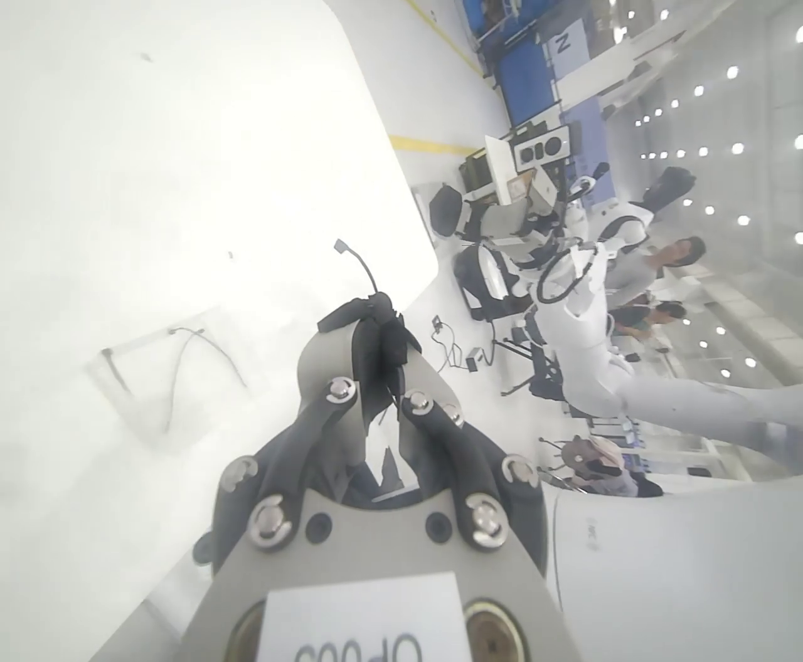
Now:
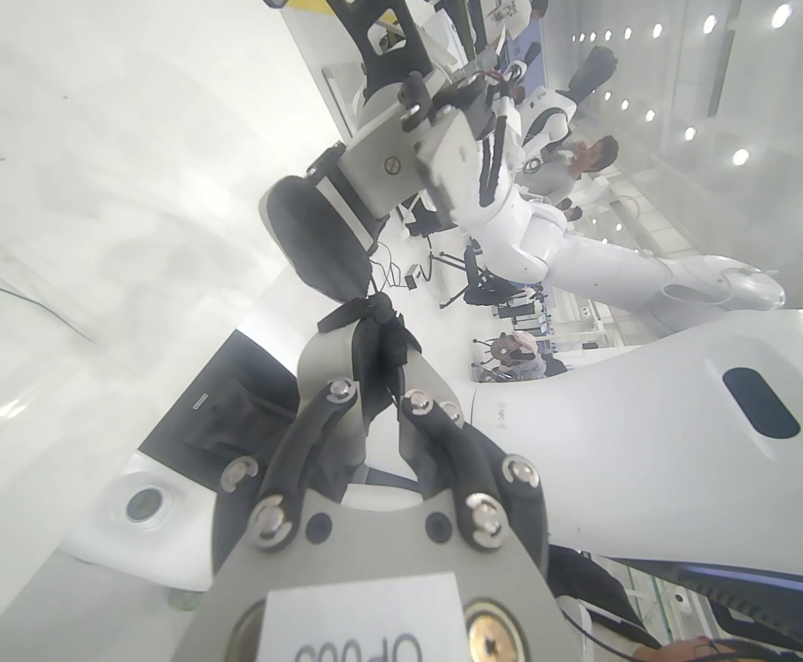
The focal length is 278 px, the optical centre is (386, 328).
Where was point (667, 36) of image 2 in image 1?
[752, 152]
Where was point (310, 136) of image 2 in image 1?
[407, 242]
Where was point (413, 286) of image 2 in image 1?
[473, 368]
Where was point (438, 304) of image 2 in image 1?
[500, 391]
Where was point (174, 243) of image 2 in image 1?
[306, 318]
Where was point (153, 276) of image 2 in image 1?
[289, 342]
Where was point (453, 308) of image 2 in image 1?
[517, 397]
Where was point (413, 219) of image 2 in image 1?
[478, 305]
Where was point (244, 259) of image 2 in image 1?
hidden
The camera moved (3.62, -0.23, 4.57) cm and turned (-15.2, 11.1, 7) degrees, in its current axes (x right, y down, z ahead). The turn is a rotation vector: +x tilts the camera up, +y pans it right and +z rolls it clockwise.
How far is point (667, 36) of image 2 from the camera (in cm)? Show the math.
In image 1: (752, 152)
Lens distortion: small
Without the rotation = (752, 152) rotated by (15.2, -11.1, -7) degrees = (668, 38)
Disparity in y = 38 - 36 = 2 px, too small to triangulate
Estimated depth ≈ 405.9 cm
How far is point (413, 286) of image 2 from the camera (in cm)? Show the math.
In image 1: (473, 368)
Lens distortion: small
Without the rotation = (473, 368) rotated by (15.2, -11.1, -7) degrees = (416, 286)
Disparity in x = 416 - 413 = 3 px, too small to triangulate
Estimated depth ≈ 236.5 cm
